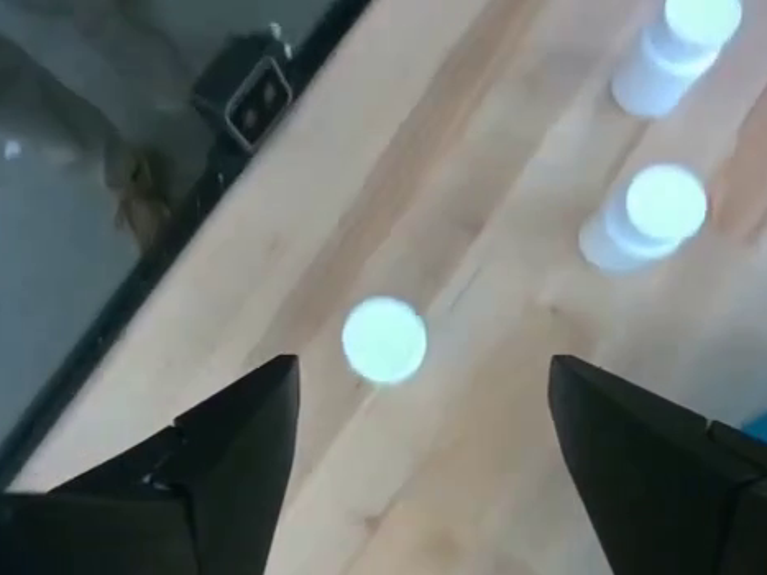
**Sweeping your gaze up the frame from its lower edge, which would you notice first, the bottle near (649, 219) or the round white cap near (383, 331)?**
The round white cap

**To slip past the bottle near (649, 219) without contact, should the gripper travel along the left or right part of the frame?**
Left

